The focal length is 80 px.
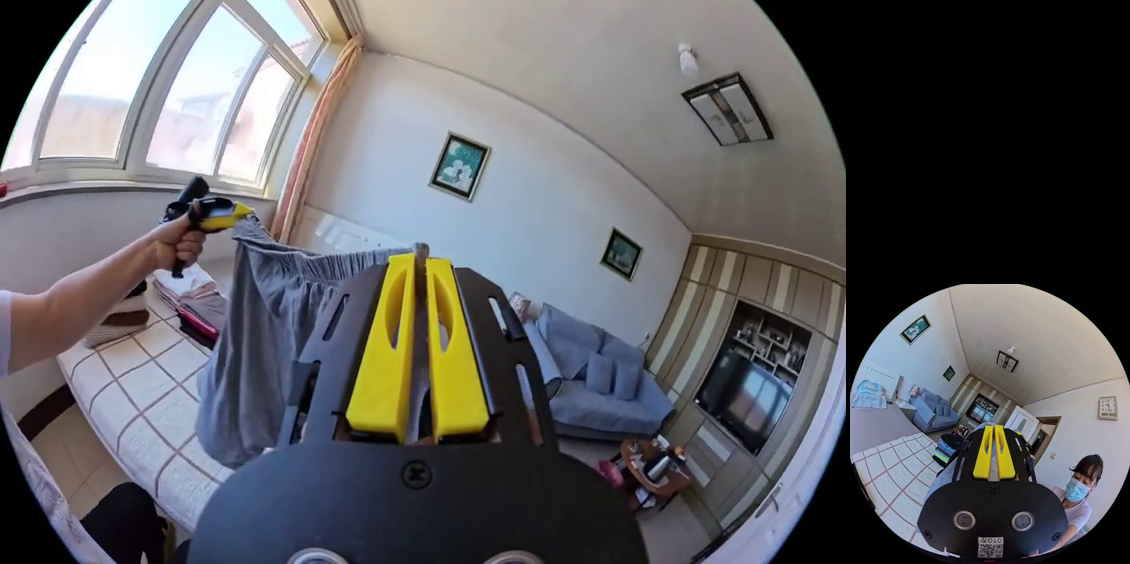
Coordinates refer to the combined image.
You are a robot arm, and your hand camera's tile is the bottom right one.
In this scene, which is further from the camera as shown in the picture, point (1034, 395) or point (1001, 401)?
point (1001, 401)

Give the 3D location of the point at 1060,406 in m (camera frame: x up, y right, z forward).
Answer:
(0.455, 1.583, 1.436)

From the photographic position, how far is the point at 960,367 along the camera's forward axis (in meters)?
2.670

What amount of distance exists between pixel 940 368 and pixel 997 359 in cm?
173.0

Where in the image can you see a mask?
(1080, 488)

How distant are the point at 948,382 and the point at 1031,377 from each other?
2907 mm

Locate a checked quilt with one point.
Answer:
(899, 470)

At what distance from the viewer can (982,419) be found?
3.983 metres

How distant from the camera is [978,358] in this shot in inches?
89.31

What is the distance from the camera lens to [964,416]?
12.445 feet

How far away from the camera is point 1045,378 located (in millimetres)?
1571

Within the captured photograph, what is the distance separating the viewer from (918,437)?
2.491 feet

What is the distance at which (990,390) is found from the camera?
379.3cm

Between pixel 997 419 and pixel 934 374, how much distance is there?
3.192 metres

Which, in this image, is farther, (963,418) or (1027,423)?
(963,418)

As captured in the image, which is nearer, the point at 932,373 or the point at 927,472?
the point at 927,472

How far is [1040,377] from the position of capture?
165.5 centimetres

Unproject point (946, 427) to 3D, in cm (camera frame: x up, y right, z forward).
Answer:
(-1.9, -169.1, 286.7)

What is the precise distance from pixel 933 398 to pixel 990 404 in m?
2.554
